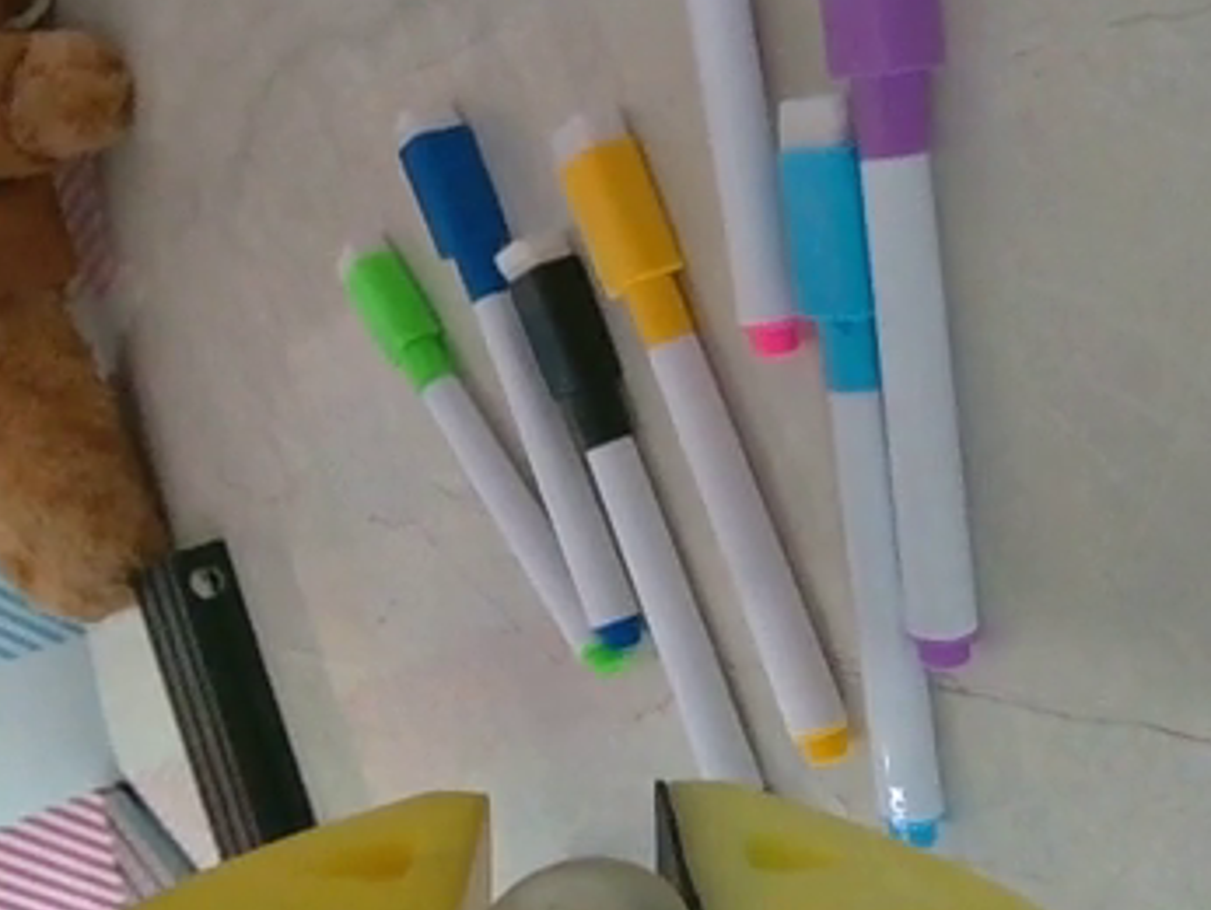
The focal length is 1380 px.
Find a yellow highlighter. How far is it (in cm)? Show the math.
Pixel: (610, 187)
Edges: (581, 116), (838, 759)
Size in pixels = √((838 - 581)² + (759 - 116)²) = 692 px
True size ≈ 11.3 cm
Depth = focal length · true size / size in pixels = 1380 · 11.3 / 692 = 22.5 cm
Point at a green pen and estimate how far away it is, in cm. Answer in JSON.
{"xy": [393, 302], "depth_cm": 30.3}
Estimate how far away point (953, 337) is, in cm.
18.8
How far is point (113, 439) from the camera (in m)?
0.494
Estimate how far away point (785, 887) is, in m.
0.074
